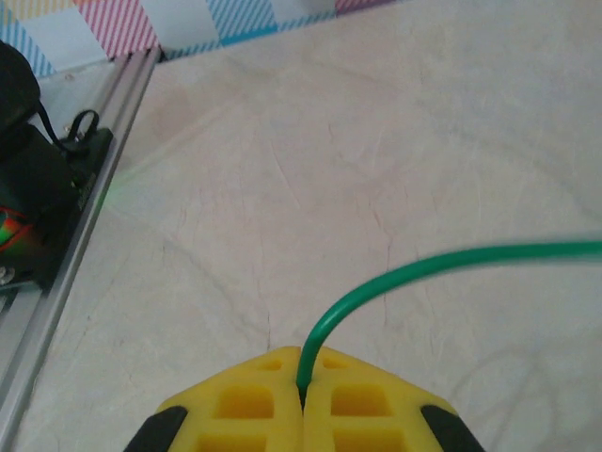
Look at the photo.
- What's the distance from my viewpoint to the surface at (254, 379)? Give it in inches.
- approx. 2.9 in
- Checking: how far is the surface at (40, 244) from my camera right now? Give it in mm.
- approx. 292 mm
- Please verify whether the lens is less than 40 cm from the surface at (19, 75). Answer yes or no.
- yes
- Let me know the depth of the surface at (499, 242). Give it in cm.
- approx. 22.1 cm
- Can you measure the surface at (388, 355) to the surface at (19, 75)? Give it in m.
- approx. 0.312 m
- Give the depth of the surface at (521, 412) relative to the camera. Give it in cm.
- approx. 16.5 cm
